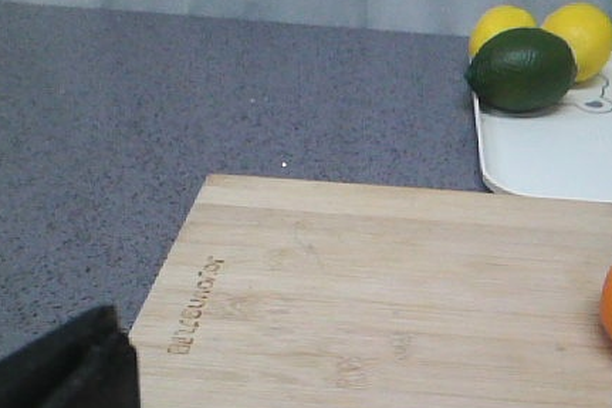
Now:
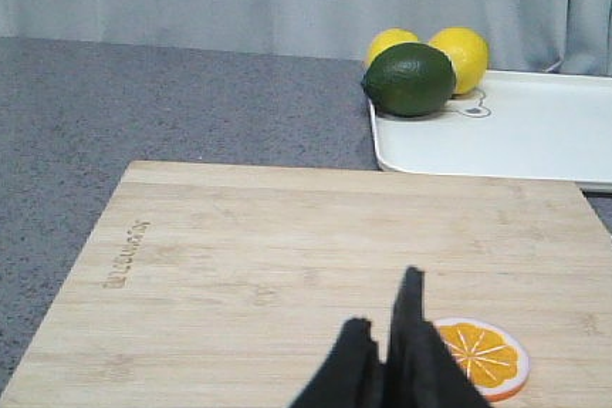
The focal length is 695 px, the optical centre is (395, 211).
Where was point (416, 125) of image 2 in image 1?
[527, 125]
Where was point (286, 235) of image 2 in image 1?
[375, 283]
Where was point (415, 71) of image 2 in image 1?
[529, 63]
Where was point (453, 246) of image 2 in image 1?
[575, 307]
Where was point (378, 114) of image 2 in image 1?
[483, 109]
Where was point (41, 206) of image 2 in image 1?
[111, 228]
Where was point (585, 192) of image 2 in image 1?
out of view
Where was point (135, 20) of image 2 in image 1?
out of view
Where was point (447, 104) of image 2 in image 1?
[564, 96]
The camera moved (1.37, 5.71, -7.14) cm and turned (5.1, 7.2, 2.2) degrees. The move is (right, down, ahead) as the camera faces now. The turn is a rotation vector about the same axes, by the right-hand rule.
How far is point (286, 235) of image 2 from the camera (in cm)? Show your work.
Match in image 1: (375, 283)
Lens distortion: small
With the camera's turn undone = (375, 283) rotated by (-5.1, -7.2, -2.2) degrees = (290, 350)
Disparity in y = 350 - 235 = 115 px
Pixels from centre = 350 - 211 = 139 px
Depth = (focal length * move down - pixels from centre * move ahead) / disparity = (695 * 5.71 - 139 * (-7.14)) / 115 = (3968.45 - (-992.46)) / 115 = 4960.91 / 115 = 43.1 cm
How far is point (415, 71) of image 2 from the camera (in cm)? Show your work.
Match in image 1: (529, 63)
Lens distortion: small
With the camera's turn undone = (529, 63) rotated by (-5.1, -7.2, -2.2) degrees = (434, 125)
Disparity in y = 125 - 71 = 54 px
Pixels from centre = 125 - 211 = -86 px
Depth = (focal length * move down - pixels from centre * move ahead) / disparity = (695 * 5.71 - (-86) * (-7.14)) / 54 = (3968.45 - 614.04) / 54 = 3354.41 / 54 = 62.1 cm
